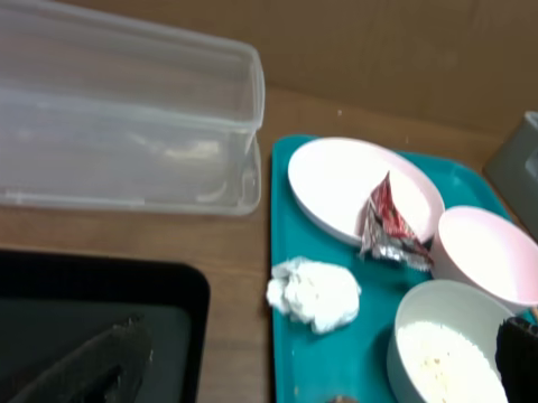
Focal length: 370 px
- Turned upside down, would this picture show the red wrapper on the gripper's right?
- No.
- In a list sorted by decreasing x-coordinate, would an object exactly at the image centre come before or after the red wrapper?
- After.
